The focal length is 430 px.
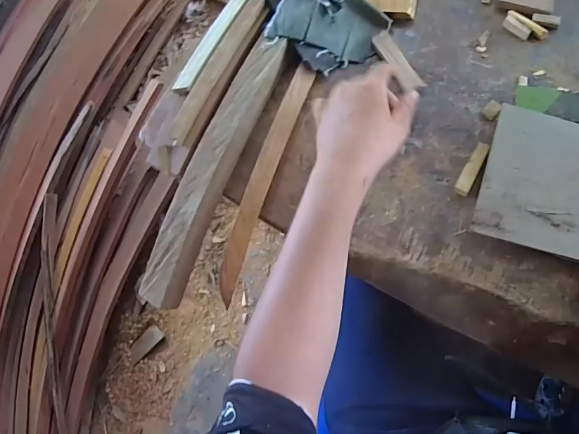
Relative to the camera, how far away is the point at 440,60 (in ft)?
1.591

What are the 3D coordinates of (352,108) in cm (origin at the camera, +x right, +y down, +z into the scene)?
(5.7, -10.3, 40.2)

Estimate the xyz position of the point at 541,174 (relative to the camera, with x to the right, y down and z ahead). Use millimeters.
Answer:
(257, -45, 390)

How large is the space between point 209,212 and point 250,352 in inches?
7.65

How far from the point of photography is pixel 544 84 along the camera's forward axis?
43.0 cm

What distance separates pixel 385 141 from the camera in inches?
15.50

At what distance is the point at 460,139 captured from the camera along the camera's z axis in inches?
17.84

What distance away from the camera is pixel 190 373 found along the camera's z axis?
4.460 ft

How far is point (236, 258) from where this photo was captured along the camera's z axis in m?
0.493

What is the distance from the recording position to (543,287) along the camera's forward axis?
0.388 m

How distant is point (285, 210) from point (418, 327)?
10.65 inches

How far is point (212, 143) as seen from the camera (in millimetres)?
524

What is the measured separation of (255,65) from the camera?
20.83 inches

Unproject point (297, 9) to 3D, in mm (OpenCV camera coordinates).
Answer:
(-4, -265, 520)
